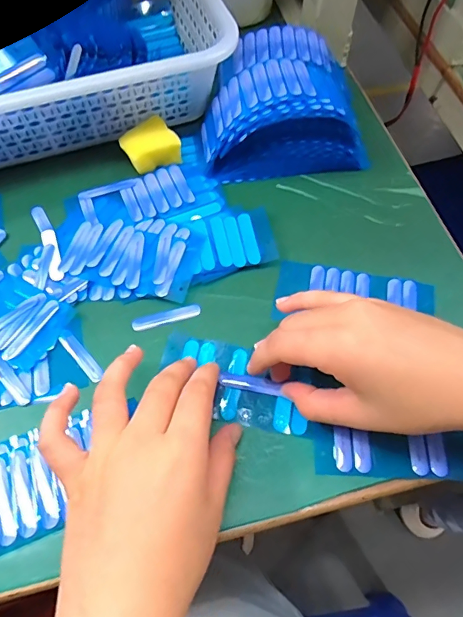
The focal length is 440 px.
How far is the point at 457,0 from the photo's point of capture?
0.451m

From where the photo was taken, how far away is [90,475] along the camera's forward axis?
0.730 feet

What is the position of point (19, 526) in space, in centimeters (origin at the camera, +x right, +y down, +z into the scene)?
(-12.5, 12.8, 25.5)

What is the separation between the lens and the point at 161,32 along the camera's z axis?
474mm

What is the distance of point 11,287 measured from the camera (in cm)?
33.7

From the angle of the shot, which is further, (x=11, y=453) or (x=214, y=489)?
(x=11, y=453)

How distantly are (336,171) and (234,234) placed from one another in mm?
120

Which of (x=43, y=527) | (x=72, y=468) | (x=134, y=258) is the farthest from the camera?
(x=134, y=258)

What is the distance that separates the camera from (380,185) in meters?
0.391

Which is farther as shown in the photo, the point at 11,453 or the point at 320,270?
the point at 320,270

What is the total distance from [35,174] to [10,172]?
2.3 centimetres

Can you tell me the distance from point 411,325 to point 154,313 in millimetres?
180

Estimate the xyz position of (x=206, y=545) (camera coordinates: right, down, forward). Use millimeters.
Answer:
(-13, 117, 216)

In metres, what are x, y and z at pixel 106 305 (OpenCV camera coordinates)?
(-0.095, -0.002, 0.328)

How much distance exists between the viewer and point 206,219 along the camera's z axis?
1.203ft

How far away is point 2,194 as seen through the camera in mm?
385

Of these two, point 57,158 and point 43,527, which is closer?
point 43,527

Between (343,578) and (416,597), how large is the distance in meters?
0.261

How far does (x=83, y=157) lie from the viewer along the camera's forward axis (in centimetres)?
41.0

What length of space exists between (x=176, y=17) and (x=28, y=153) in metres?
0.230

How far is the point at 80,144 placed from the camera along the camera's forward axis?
0.399 metres

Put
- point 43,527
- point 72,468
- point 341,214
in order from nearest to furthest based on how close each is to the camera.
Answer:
point 72,468 < point 43,527 < point 341,214

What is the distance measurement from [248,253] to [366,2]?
0.510m
